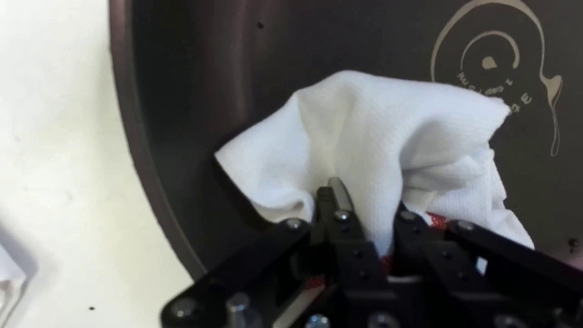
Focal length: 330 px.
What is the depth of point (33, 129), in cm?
16.5
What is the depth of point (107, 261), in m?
0.18
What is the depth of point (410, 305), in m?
0.08
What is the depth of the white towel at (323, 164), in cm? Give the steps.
Actual size: about 11.5 cm
Endpoints: (224, 169), (492, 156)
Size in pixels = sqrt((492 - 224)^2 + (169 - 156)^2) = 268 px
Depth = focal length * actual size / size in pixels = 330 * 11.5 / 268 = 14.2 cm
